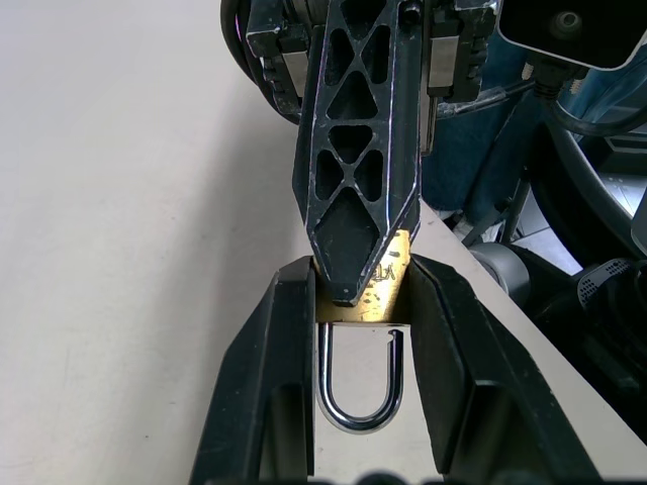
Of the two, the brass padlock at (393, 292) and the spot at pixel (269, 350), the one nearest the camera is the spot at pixel (269, 350).
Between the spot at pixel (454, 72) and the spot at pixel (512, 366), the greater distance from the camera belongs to the spot at pixel (454, 72).
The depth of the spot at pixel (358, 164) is 8.3 centimeters.
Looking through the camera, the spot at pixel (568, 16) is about 11.9 centimeters away.
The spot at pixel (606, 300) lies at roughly 30.0 centimeters from the camera.
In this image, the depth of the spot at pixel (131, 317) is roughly 20.6 centimeters.
